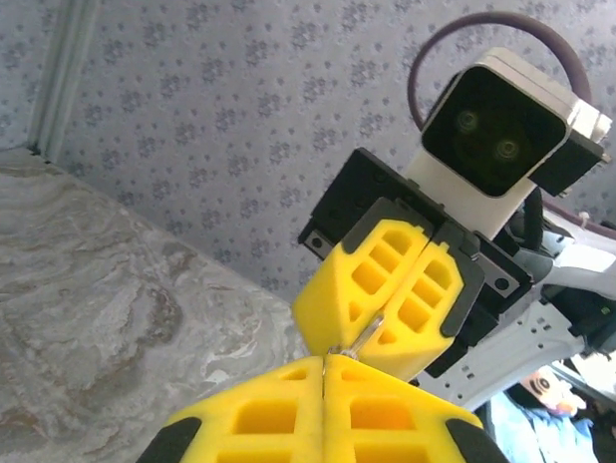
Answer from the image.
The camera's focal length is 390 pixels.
depth of point column 453, row 61 (centimetres):
62
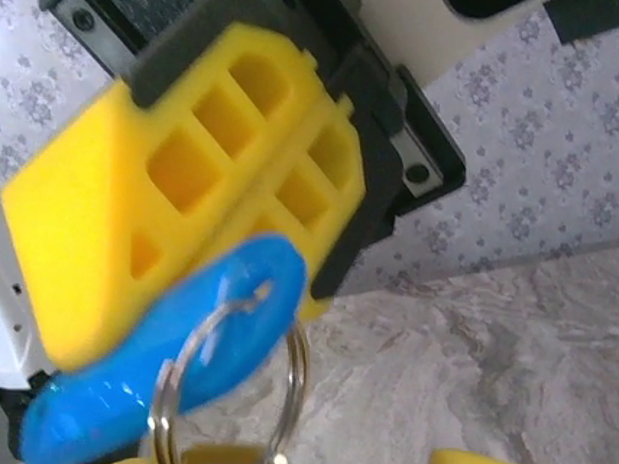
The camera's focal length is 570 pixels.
depth of point column 195, row 240 (centimetres):
8
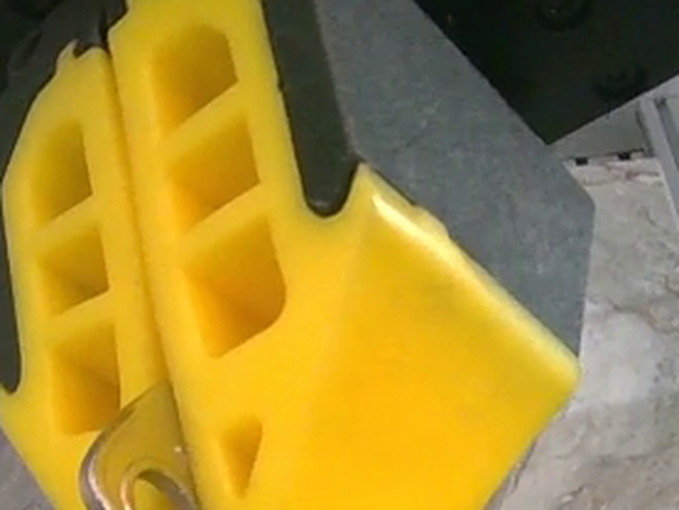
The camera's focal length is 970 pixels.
depth of point column 175, row 15 (centimetres):
10
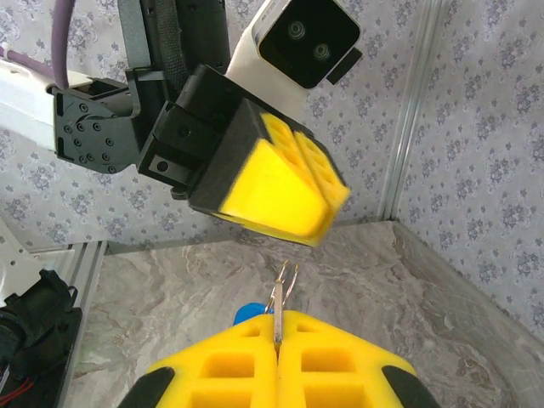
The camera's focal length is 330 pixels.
depth of point column 262, row 320 (centimetres):
9
